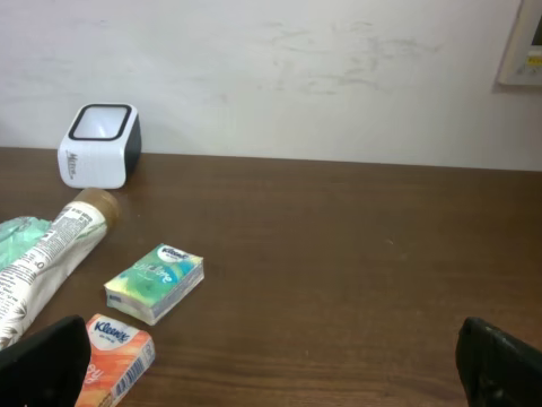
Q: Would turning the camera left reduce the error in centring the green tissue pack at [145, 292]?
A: yes
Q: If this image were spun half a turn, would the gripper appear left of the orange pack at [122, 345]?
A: yes
